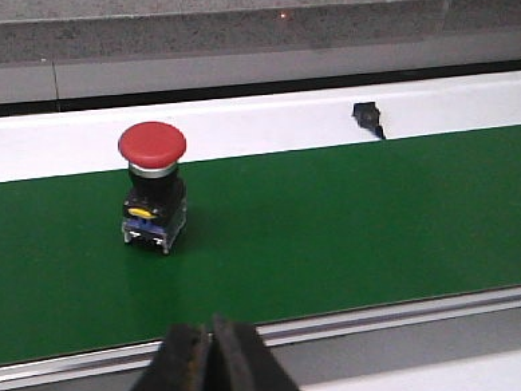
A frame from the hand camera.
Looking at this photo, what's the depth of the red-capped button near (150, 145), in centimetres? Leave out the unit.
36.1
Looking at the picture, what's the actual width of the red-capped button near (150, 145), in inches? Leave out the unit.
1.4
